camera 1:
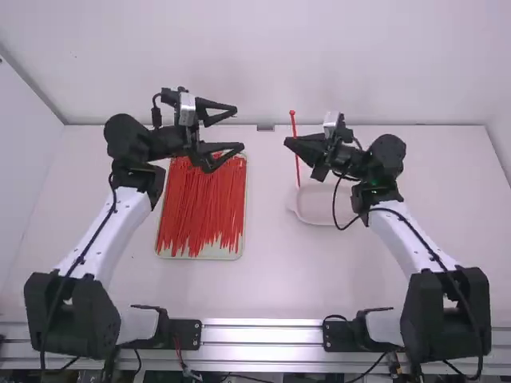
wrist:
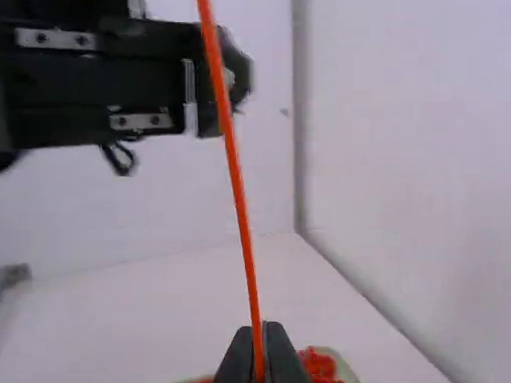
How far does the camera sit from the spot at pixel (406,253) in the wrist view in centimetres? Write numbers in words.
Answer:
sixty-four centimetres
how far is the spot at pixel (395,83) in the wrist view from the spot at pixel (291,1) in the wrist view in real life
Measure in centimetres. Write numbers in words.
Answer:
thirty-six centimetres
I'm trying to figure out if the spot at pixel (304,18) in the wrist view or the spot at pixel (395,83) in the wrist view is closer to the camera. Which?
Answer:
the spot at pixel (395,83) in the wrist view
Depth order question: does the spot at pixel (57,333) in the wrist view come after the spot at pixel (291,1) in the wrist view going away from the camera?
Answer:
no
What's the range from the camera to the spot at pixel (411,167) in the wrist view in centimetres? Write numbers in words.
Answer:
sixty centimetres
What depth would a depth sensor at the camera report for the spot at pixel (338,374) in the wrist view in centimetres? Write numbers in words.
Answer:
fifty-five centimetres
